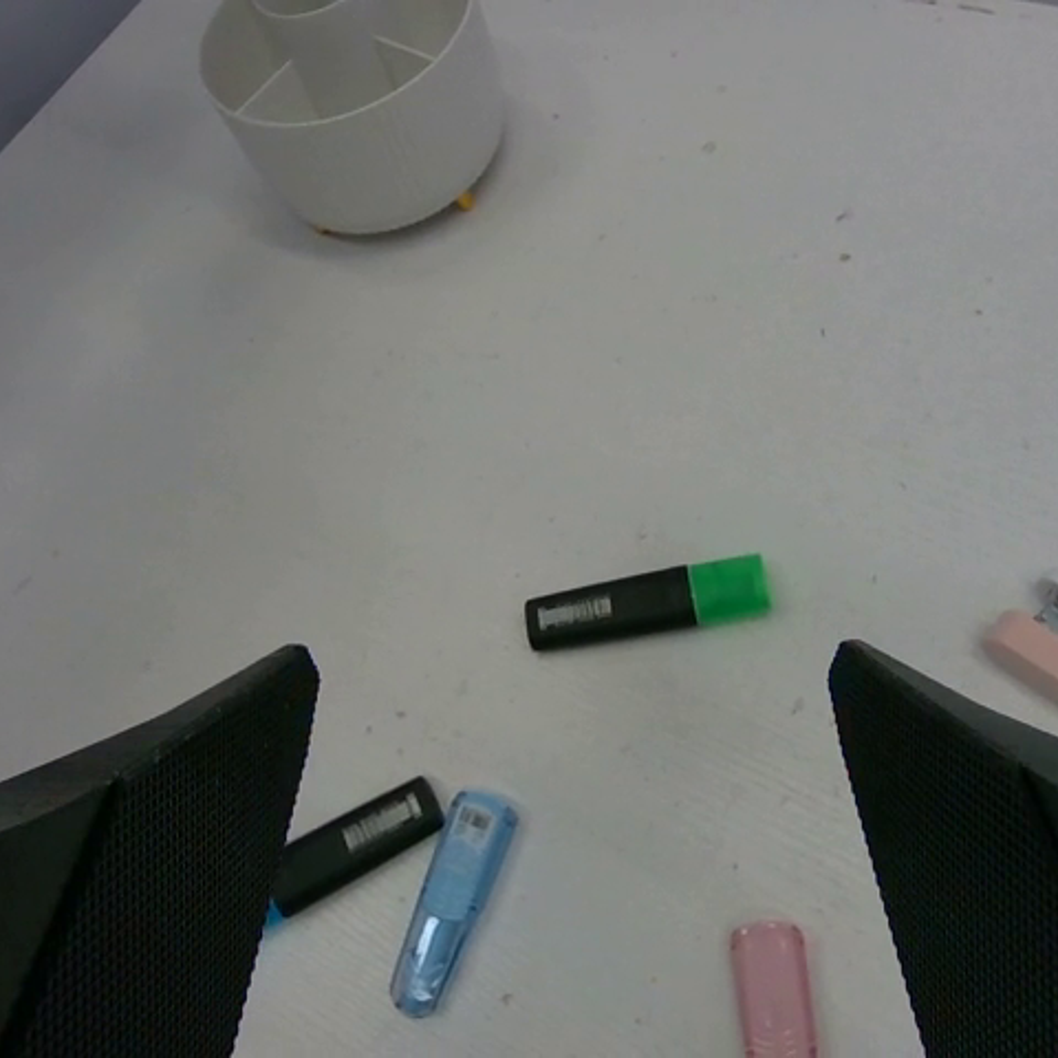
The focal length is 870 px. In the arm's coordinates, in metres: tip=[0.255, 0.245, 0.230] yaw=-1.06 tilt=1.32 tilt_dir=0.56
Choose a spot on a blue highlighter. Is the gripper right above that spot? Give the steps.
Blue highlighter: pixel (479, 832)
Spot straight below the gripper: (681, 818)
Offset right in the image: about -0.079 m
Offset up in the image: about -0.005 m
Image right, in the arm's axes = (cos(yaw), sin(yaw)) = (cos(-1.06), sin(-1.06)) = (0.489, -0.872)
Image up, in the arm's axes = (-sin(yaw), cos(yaw)) = (0.872, 0.489)
Move = offset right * image right + offset up * image up = -0.079 * (0.489, -0.872) + (-0.005) * (0.872, 0.489) = (-0.043, 0.066) m
Target = tip + move = (0.255, 0.245) + (-0.043, 0.066) = (0.212, 0.311) m
Distance to move = sqrt((-0.043)^2 + 0.066^2) = 0.079 m
Lined up (within 0.02 m)? 0.079 >= 0.02, so no
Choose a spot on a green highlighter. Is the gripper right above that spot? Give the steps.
Green highlighter: pixel (708, 594)
Spot straight below the gripper: (681, 818)
Offset right in the image: about 0.016 m
Offset up in the image: about 0.088 m
Image right, in the arm's axes = (cos(yaw), sin(yaw)) = (cos(-1.06), sin(-1.06)) = (0.489, -0.872)
Image up, in the arm's axes = (-sin(yaw), cos(yaw)) = (0.872, 0.489)
Move = offset right * image right + offset up * image up = 0.016 * (0.489, -0.872) + 0.088 * (0.872, 0.489) = (0.085, 0.029) m
Target = tip + move = (0.255, 0.245) + (0.085, 0.029) = (0.340, 0.274) m
Distance to move = sqrt(0.085^2 + 0.029^2) = 0.090 m
Lined up (within 0.02 m)? 0.090 >= 0.02, so no
